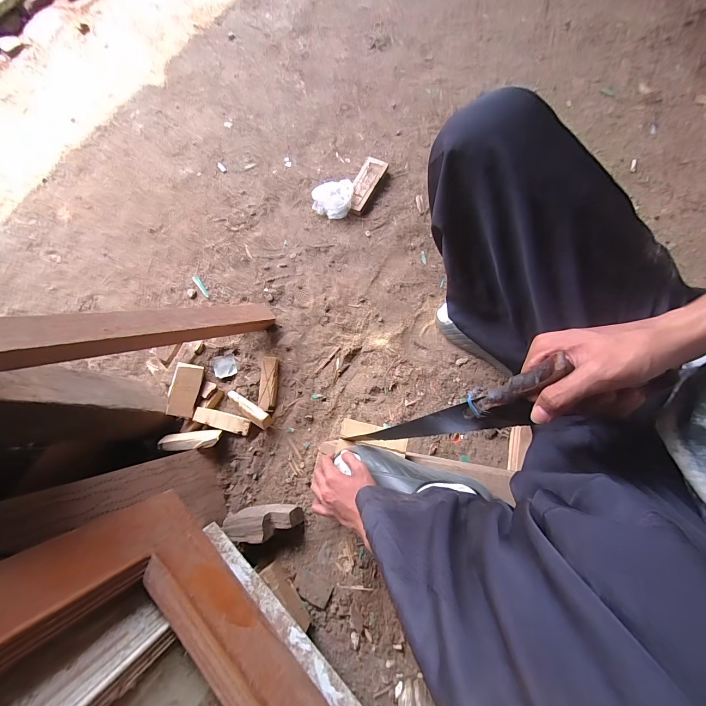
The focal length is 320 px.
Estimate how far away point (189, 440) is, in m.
0.688
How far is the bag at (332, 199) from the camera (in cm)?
85.0
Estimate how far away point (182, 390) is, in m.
0.730
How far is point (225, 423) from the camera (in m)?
0.729
